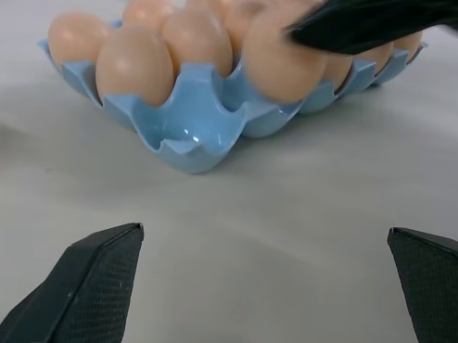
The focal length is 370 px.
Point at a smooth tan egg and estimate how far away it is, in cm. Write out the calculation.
Pixel: (77, 34)
Endpoints: (48, 41), (110, 33)
Span in the image = sqrt((110 - 48)^2 + (41 - 33)^2) = 63 px
Physical span: about 3.2 cm
Distance = focal length * physical span / span in the image = 370 * 3.2 / 63 = 18.8 cm
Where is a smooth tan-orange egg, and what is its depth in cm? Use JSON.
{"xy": [149, 9], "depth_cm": 19.9}
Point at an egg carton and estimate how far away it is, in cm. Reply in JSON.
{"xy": [210, 110], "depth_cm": 17.6}
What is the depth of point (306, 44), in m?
0.159
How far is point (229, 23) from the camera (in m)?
0.198
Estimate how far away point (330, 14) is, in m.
0.149
